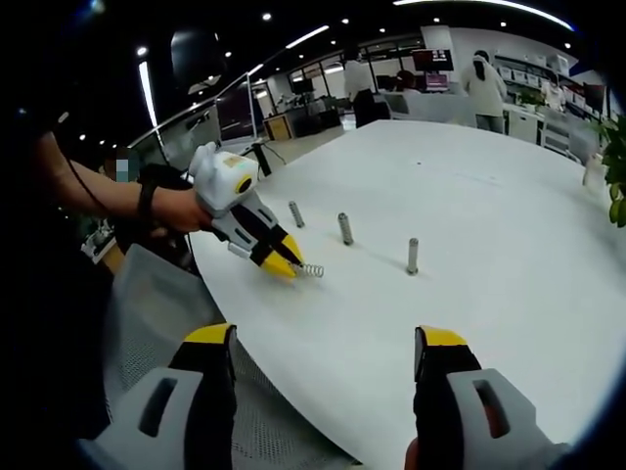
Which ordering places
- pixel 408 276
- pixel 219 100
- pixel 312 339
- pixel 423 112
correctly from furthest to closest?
pixel 423 112 > pixel 219 100 > pixel 408 276 > pixel 312 339

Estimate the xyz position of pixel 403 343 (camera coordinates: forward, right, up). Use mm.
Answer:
(199, 92, -116)

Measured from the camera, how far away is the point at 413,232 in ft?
1.058

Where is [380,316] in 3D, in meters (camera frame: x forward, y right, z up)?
(0.232, 0.072, -0.093)

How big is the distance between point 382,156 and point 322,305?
525 millimetres

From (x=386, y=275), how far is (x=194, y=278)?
1.234ft

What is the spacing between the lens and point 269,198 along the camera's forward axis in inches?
22.60

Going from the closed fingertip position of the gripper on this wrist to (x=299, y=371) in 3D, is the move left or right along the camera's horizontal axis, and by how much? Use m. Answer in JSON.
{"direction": "left", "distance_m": 0.029}

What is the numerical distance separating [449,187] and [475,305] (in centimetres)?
29.3

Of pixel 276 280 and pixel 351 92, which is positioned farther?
pixel 351 92

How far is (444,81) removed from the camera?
80.15 inches

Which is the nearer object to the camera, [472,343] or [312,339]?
[472,343]

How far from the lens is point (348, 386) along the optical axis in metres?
0.179

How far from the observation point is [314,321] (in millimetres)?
252

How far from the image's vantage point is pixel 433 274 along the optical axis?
252mm

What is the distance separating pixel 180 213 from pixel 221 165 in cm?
10.3

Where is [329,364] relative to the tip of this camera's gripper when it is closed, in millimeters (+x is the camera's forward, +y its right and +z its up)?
(78, 5, -79)

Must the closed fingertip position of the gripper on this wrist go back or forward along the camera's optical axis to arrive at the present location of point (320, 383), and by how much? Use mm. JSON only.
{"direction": "forward", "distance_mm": 63}

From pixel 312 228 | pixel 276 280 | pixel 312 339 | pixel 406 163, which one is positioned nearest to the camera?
pixel 312 339

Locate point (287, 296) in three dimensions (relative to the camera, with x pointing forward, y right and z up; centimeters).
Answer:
(29.6, -5.0, -8.3)

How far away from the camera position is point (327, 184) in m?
0.537

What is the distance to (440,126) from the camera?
2.533 ft

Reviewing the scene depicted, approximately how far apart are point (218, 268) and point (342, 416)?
0.355 metres

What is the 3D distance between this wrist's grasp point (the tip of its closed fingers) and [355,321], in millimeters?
124

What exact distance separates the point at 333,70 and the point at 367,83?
3.872 m

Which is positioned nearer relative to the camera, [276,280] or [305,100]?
[276,280]

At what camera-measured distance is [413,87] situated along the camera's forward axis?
162.0 centimetres
